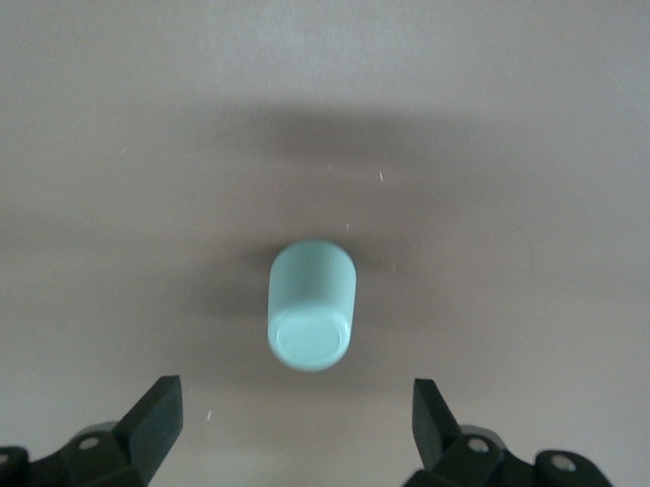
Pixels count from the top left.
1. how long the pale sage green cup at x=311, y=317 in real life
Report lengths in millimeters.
Roughly 106 mm
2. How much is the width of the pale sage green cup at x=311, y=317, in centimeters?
Roughly 6.2 cm
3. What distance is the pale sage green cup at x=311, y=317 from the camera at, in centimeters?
Roughly 24.9 cm
